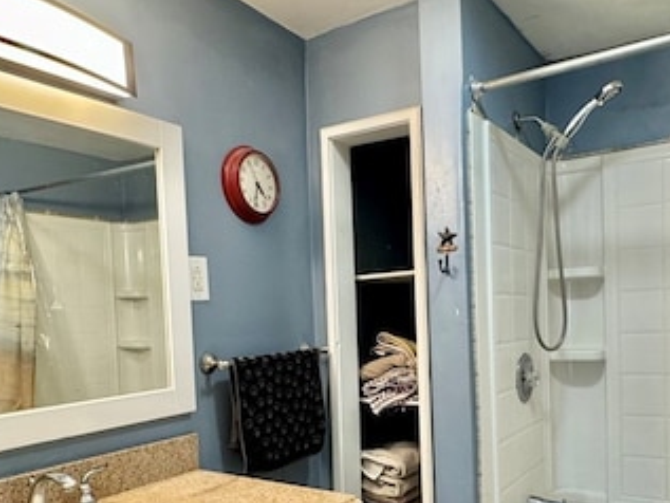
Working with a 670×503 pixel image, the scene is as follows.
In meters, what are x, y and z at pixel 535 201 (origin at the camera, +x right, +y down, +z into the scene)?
(0.76, -0.17, 2.09)

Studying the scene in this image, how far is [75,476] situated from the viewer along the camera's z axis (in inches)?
48.4

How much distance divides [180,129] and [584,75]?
5.22ft

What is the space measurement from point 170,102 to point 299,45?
661 millimetres

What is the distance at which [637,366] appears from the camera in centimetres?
203

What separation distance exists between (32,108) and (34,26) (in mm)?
165

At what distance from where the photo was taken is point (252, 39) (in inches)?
76.0

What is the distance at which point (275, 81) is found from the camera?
2.00m

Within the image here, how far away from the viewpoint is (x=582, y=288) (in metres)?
2.19

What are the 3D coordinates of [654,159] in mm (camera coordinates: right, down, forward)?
(1219, -331, 2105)

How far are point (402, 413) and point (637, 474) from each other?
3.14 feet

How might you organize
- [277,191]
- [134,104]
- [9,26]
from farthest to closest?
1. [277,191]
2. [134,104]
3. [9,26]

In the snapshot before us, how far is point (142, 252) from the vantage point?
1.50m

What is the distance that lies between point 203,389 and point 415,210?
840 millimetres

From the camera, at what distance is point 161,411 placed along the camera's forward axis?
144cm

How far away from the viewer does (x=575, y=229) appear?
7.30ft

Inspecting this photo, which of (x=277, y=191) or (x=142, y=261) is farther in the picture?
(x=277, y=191)

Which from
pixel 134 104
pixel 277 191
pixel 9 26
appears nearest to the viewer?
pixel 9 26

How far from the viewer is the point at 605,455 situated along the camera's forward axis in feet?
6.69

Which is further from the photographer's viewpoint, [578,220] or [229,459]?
[578,220]

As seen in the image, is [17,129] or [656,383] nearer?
[17,129]

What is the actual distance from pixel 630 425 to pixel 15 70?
2237 mm

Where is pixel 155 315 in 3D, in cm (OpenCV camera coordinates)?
(-47, 19, 150)
